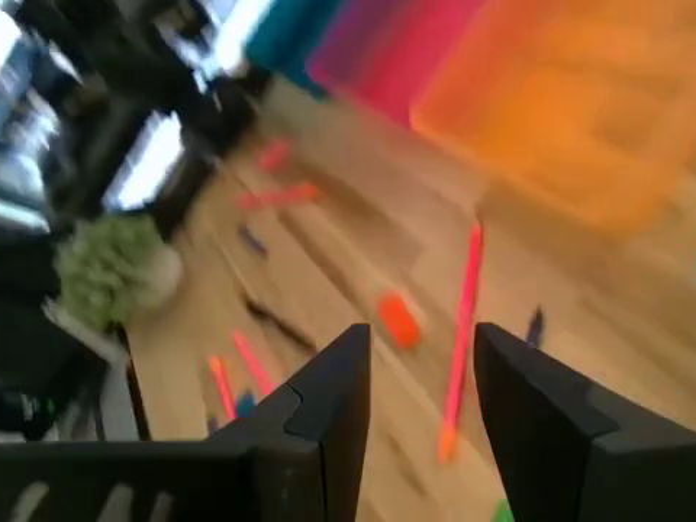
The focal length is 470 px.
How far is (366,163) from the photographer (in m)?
0.499

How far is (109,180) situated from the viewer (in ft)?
3.462

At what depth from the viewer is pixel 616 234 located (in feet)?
0.973

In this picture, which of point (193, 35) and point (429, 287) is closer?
point (429, 287)

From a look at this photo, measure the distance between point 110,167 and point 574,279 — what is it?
1.015 meters

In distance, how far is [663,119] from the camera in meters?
0.299

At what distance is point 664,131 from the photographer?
29.6 centimetres

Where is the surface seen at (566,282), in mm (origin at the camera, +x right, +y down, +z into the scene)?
(149, 14, 309)

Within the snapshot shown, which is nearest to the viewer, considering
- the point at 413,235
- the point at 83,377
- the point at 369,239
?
the point at 413,235

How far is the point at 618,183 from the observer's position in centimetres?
30.7

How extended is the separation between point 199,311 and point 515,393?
59.2cm

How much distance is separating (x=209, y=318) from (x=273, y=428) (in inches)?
22.42

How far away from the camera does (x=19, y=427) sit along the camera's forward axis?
2.790 feet

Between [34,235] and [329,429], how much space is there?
768 mm

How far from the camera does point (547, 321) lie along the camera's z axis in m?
0.309

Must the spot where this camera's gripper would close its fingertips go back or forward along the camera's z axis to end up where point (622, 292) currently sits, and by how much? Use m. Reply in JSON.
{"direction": "forward", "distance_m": 0.175}

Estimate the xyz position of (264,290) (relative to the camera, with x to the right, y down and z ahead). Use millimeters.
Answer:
(-94, 34, 545)

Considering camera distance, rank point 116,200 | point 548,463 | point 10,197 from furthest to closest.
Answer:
point 10,197 → point 116,200 → point 548,463

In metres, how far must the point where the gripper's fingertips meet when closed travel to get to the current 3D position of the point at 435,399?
0.258

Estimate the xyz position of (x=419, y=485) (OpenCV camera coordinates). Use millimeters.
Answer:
(52, 161, 332)

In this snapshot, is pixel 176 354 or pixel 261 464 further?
pixel 176 354

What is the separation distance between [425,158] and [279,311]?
0.222m

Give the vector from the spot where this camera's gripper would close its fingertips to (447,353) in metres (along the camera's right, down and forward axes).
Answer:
(0.058, 0.051, 0.246)

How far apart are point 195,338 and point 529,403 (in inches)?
23.12

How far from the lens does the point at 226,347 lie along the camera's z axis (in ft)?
1.827

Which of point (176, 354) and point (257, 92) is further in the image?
point (257, 92)

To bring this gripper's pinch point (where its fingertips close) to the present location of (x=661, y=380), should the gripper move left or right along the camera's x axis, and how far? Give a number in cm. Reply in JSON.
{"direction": "right", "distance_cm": 16.0}
